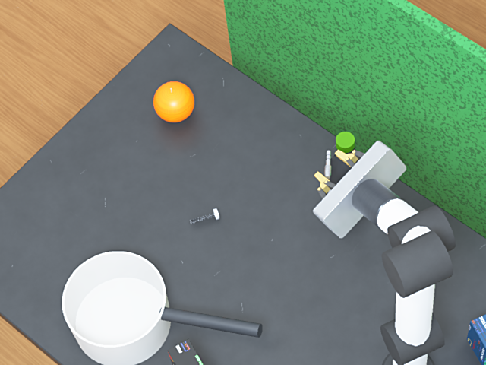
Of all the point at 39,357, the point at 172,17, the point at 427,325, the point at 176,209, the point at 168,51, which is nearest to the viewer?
the point at 427,325

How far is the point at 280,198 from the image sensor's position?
236.7 centimetres

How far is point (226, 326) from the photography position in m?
2.133

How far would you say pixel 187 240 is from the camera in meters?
2.339

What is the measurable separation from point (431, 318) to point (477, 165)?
55.2 cm

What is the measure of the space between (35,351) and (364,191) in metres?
1.403

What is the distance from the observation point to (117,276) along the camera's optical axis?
2304mm

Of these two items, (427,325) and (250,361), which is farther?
(250,361)

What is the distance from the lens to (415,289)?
179.7cm

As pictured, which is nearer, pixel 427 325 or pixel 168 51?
pixel 427 325

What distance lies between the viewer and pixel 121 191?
239.6cm

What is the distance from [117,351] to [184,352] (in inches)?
6.12

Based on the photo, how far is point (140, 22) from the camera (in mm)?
3586

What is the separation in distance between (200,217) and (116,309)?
0.717 feet

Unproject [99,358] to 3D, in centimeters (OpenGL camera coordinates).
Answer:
(-23.7, -29.0, -221.6)

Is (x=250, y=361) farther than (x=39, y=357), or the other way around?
(x=39, y=357)

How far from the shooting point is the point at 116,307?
7.491 ft

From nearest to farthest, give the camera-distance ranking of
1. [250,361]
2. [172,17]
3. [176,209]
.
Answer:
[250,361] < [176,209] < [172,17]

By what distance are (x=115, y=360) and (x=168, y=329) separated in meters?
0.105

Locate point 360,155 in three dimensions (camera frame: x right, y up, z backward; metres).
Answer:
(0.179, 0.041, -2.046)

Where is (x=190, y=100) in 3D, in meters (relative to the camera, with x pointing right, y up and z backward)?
(-0.094, 0.147, -2.419)

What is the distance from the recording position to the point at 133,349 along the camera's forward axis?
217.7 centimetres

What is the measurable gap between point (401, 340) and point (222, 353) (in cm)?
36.5
